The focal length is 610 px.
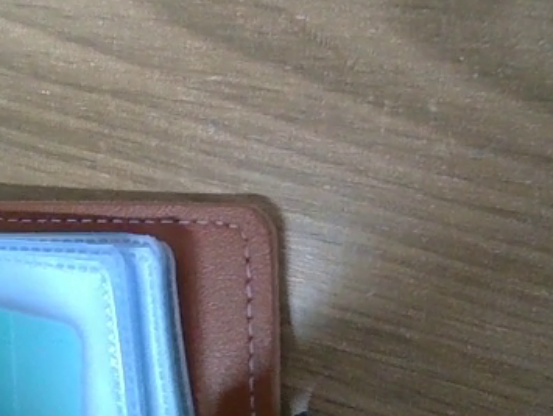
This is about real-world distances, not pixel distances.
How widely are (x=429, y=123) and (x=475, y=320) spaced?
2.7cm

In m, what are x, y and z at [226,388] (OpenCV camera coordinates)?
(-0.008, 0.028, 0.093)

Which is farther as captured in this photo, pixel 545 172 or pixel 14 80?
pixel 14 80

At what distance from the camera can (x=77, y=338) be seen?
9.3 centimetres

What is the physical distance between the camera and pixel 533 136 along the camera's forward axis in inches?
2.97

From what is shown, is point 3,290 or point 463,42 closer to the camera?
point 463,42

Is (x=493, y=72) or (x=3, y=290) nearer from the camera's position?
(x=493, y=72)

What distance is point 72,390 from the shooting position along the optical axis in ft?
0.312

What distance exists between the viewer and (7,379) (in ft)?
0.325

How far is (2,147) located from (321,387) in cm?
6.9

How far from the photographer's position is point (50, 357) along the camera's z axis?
0.313ft

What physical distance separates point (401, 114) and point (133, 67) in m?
0.041

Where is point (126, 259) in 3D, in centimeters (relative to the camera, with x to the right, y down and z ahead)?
(-2.3, 0.8, 9.1)

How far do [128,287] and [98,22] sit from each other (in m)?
0.041

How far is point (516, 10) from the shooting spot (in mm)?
74

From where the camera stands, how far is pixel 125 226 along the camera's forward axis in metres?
0.097

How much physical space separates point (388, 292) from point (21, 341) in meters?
0.060

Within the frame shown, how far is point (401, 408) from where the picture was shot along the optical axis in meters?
0.088

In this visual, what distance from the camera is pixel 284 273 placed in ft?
0.297

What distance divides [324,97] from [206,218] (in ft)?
0.082

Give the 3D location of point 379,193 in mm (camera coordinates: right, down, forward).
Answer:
(14, -2, 83)
